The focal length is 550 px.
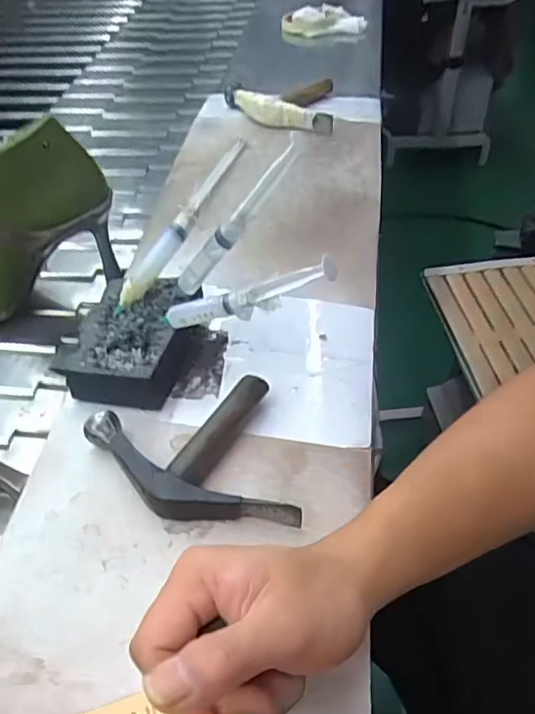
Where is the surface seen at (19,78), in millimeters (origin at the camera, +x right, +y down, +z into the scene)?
(-466, -478, 1226)

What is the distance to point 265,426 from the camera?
0.426m

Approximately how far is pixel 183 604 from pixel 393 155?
2.350m

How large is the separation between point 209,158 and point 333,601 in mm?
657

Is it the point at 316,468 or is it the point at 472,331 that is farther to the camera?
the point at 472,331

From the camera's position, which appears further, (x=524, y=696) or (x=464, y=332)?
(x=464, y=332)

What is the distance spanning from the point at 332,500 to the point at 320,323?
0.622ft

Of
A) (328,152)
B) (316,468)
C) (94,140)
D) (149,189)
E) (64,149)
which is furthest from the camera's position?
(94,140)

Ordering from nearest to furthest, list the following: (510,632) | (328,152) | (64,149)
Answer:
(510,632) < (64,149) < (328,152)

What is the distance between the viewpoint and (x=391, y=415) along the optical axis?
1296 mm

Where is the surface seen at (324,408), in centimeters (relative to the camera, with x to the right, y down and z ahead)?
(4.6, 4.9, 44.4)

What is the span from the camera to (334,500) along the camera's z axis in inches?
14.59

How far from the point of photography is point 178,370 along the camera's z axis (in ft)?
1.546

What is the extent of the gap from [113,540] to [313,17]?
41.42 inches

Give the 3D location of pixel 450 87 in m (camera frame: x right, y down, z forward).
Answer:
(0.688, -0.925, 2.417)

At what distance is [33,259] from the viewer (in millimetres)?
618

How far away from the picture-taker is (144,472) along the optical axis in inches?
14.39

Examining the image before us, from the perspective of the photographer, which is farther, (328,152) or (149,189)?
(149,189)

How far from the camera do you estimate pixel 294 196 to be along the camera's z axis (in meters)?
0.672

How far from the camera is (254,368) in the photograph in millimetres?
477

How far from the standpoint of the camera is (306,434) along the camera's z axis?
422 millimetres

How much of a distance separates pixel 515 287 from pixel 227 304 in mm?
772
